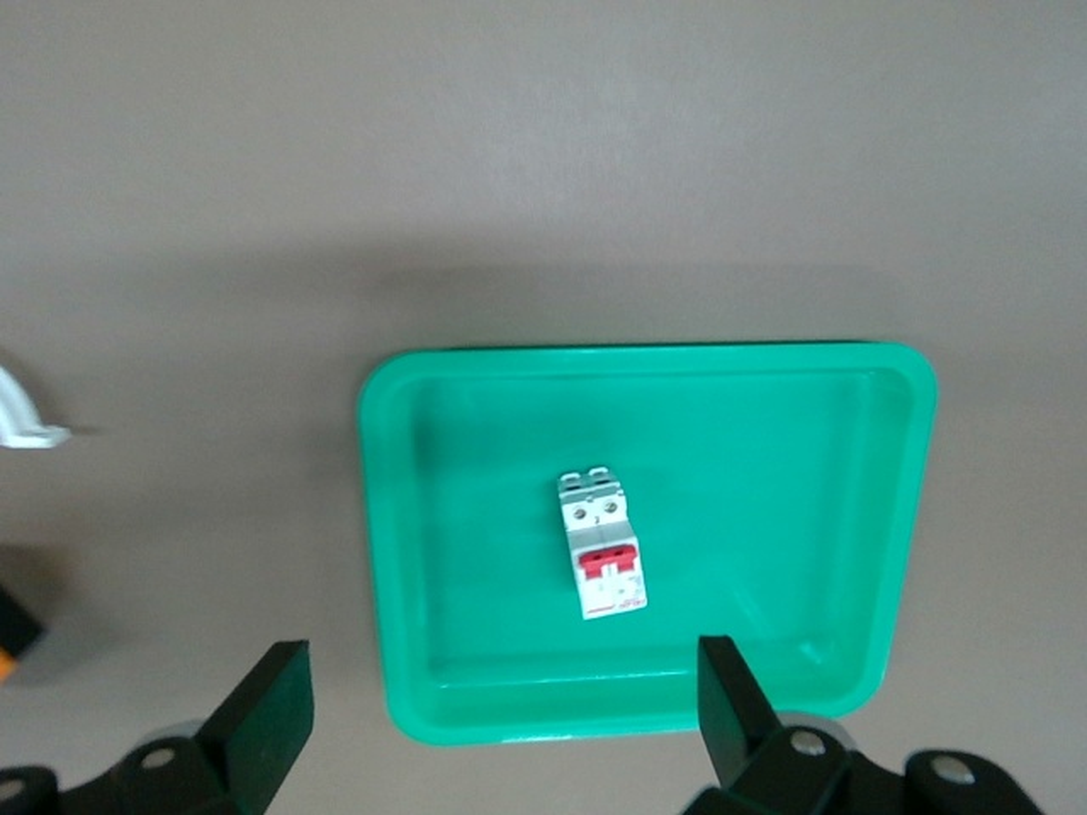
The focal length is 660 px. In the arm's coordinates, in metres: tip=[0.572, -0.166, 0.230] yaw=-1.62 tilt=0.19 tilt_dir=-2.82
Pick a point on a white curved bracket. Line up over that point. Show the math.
White curved bracket: pixel (24, 432)
Going straight down, the gripper lands at: (496, 396)
Offset right in the picture ≈ -0.259 m
Offset up in the picture ≈ -0.009 m
Picture right, in the arm's axes = (cos(yaw), sin(yaw)) = (cos(-1.62), sin(-1.62)) = (-0.049, -0.999)
Picture up, in the arm's axes = (-sin(yaw), cos(yaw)) = (0.999, -0.049)
Move = offset right · picture right + offset up · picture up = -0.259 · (-0.049, -0.999) + (-0.009) · (0.999, -0.049) = (0.004, 0.259) m
Target = tip + move = (0.572, -0.166) + (0.004, 0.259) = (0.576, 0.093) m
Distance to move = √(0.004² + 0.259²) = 0.259 m
Lined up before moving (within 0.02 m)? 0.259 ≥ 0.02, so no
